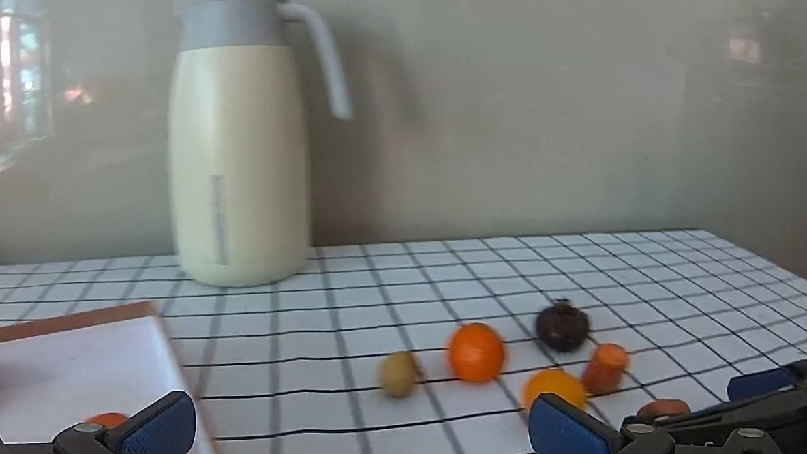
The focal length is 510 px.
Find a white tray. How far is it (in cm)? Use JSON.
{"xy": [78, 369], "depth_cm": 30.4}
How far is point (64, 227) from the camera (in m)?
0.557
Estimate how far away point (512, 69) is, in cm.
57.6
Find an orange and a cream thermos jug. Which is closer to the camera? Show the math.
Orange: at (475, 352), depth ≈ 30.9 cm
Cream thermos jug: at (238, 144), depth ≈ 42.3 cm
Comparison: 30.9 < 42.3
Answer: orange
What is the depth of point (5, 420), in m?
0.252
